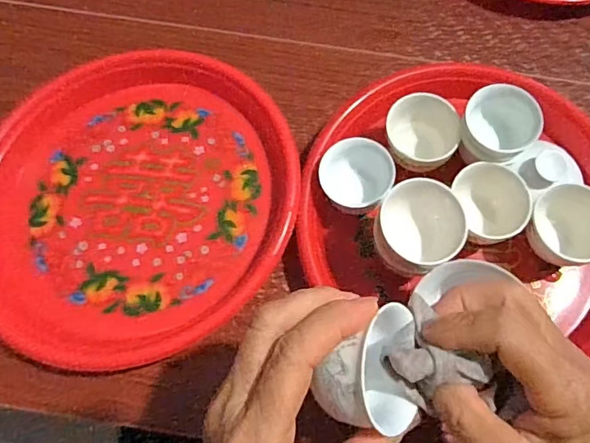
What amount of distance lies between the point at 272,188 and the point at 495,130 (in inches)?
7.18

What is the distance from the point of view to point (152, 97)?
42.7cm

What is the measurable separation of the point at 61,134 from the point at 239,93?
143 mm

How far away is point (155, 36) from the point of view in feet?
1.500

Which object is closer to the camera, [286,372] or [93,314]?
[286,372]

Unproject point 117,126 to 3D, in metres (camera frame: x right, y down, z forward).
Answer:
(-0.143, -0.080, 0.423)

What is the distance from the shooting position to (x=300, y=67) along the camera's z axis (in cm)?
44.1

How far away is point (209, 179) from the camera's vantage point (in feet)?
1.325

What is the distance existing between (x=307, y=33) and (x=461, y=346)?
328 millimetres

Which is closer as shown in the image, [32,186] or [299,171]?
[299,171]

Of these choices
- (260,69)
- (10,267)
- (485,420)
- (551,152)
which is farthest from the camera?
(260,69)

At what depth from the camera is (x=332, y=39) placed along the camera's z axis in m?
0.440

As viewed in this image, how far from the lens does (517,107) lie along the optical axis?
35.0 centimetres

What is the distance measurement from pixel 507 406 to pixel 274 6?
387mm

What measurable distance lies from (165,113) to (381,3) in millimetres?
222

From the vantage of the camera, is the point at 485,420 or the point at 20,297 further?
the point at 20,297

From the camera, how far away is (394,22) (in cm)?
43.1

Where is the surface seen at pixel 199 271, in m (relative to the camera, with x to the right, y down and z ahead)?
(-0.067, 0.034, 0.385)

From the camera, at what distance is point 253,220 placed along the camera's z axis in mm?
389

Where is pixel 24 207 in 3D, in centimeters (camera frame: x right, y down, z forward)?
(-20.1, -1.4, 40.9)

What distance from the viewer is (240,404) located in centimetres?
21.9

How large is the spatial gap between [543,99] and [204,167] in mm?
286

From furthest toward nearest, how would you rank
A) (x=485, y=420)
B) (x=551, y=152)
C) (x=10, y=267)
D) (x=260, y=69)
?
(x=260, y=69) > (x=10, y=267) > (x=551, y=152) > (x=485, y=420)
